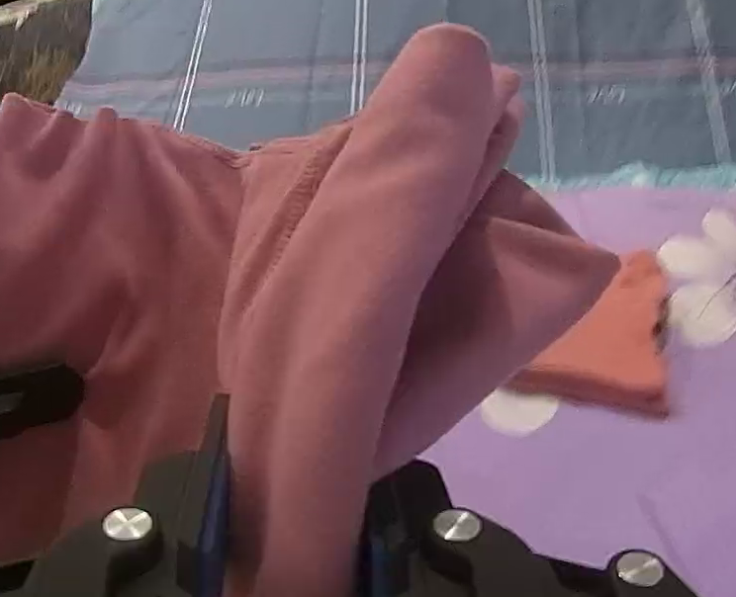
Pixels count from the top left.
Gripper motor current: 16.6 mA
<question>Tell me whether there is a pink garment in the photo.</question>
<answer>Yes, there is a pink garment in the photo.</answer>
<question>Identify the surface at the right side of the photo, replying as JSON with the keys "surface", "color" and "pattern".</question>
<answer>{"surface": "cloth", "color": "purple", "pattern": "white flowers"}</answer>
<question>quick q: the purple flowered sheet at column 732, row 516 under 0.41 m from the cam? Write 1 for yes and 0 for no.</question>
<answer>1</answer>
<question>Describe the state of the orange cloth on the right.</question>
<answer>The orange cloth is folded.</answer>
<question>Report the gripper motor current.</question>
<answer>The gripper motor current is 16.6 mA.</answer>
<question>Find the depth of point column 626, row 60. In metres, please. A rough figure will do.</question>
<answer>0.92</answer>
